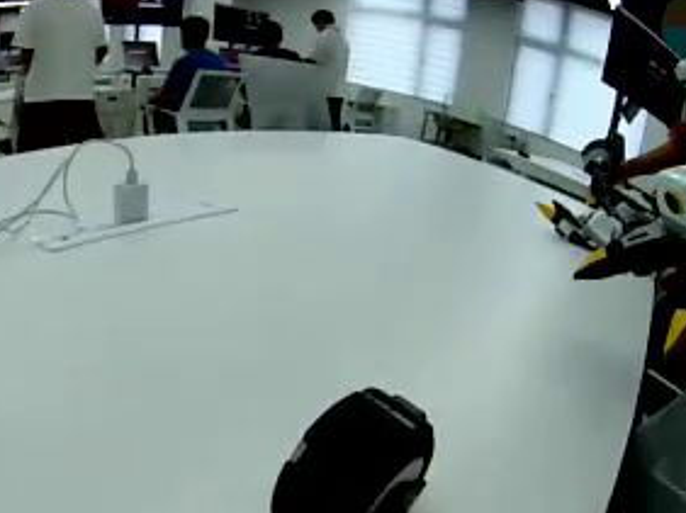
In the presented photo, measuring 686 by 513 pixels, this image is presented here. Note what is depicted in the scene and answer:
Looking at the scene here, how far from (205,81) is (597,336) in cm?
248.2

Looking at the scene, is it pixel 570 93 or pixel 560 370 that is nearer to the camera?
pixel 560 370

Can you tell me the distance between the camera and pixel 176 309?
0.440 m

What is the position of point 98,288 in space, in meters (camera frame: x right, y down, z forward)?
(-0.229, 0.023, 0.452)

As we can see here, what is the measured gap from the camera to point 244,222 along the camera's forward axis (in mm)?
696

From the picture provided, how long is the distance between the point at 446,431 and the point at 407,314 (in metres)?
0.180

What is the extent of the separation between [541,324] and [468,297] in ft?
0.311

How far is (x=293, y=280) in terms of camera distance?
540 mm

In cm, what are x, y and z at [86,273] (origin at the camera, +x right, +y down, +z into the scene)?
(-25.4, 0.9, 47.6)

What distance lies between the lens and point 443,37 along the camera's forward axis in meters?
5.253

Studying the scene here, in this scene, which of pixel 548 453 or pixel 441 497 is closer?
pixel 441 497

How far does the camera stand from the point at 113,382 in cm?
32.5

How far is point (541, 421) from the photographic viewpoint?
396mm

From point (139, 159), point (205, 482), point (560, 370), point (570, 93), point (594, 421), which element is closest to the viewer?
point (205, 482)

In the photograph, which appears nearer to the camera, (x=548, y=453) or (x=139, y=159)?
(x=548, y=453)

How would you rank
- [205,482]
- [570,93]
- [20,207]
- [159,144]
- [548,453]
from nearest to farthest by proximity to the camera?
[205,482] < [548,453] < [20,207] < [159,144] < [570,93]

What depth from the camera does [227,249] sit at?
0.591m

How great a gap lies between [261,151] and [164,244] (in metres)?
0.660

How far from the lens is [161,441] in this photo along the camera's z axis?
0.936 feet

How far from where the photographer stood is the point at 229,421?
31.7cm

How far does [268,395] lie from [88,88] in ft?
9.371

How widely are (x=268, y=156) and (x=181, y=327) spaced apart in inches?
31.67

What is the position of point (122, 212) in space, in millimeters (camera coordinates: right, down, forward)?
(-276, -65, 624)
